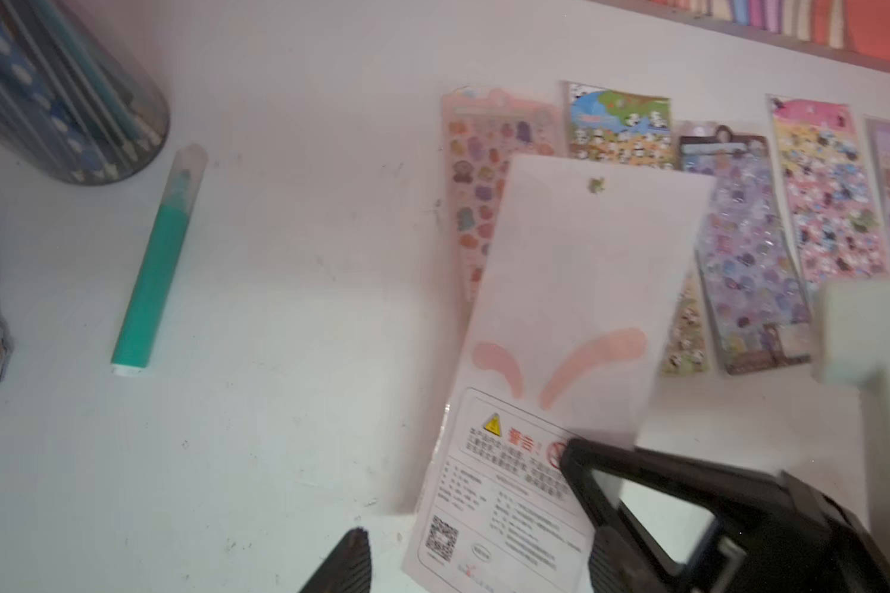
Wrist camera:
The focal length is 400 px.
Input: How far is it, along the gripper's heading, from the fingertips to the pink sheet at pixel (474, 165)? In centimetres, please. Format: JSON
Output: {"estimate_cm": 25.9}
